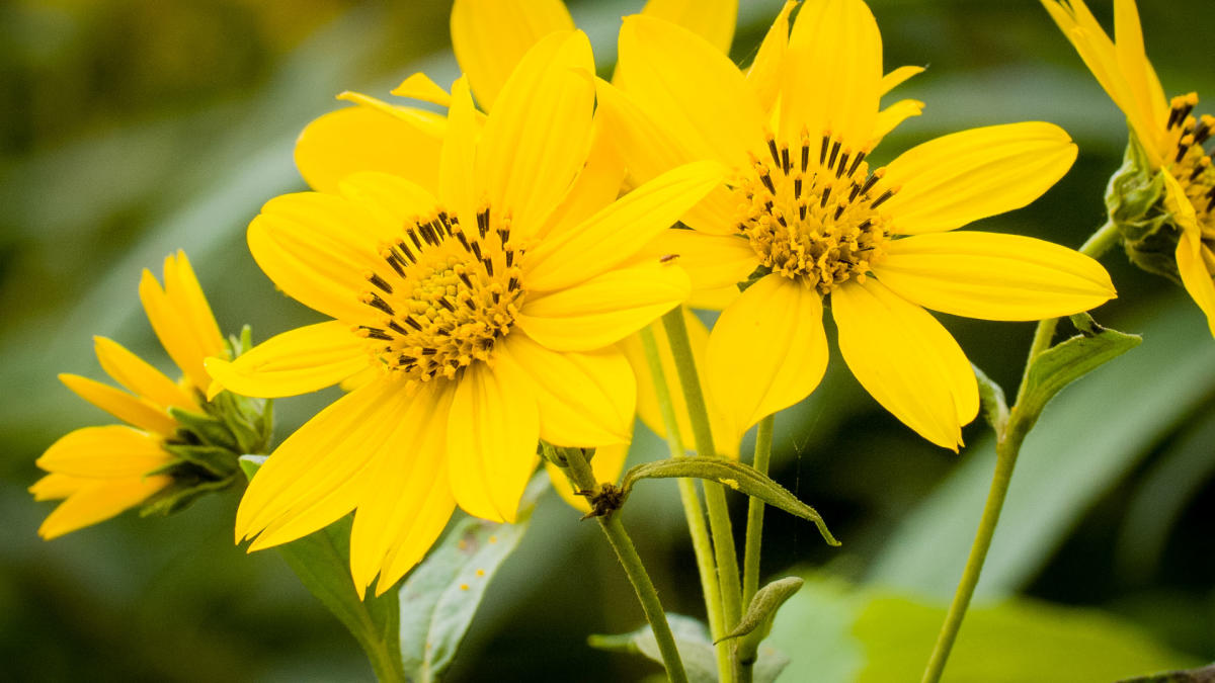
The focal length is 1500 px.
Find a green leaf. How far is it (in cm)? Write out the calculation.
Position in the image: (731, 481)
Opposite edges: (632, 468), (838, 541)
Apparent size = √((838 - 632)² + (541 - 468)²) = 219 px
Real size ≈ 2.2 cm
Depth = focal length · real size / apparent size = 1500 · 2.2 / 219 = 15.1 cm
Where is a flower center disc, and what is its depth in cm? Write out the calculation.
Position in the image: (442, 295)
Opposite edges: (387, 368), (503, 219)
Apparent size = √((503 - 387)² + (368 - 219)²) = 189 px
Real size ≈ 2.2 cm
Depth = focal length · real size / apparent size = 1500 · 2.2 / 189 = 17.5 cm
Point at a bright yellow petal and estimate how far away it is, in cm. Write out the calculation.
Position in the image: (992, 275)
Opposite edges: (874, 267), (1112, 287)
Apparent size = √((1112 - 874)² + (287 - 267)²) = 239 px
Real size ≈ 2.5 cm
Depth = focal length · real size / apparent size = 1500 · 2.5 / 239 = 15.7 cm
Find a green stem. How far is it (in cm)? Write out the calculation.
Position in the image: (689, 507)
Opposite edges: (648, 327), (728, 677)
Apparent size = √((728 - 648)² + (677 - 327)²) = 359 px
Real size ≈ 4.3 cm
Depth = focal length · real size / apparent size = 1500 · 4.3 / 359 = 18.0 cm
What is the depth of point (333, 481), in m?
0.161
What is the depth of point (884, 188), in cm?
17.0
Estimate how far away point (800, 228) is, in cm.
17.0
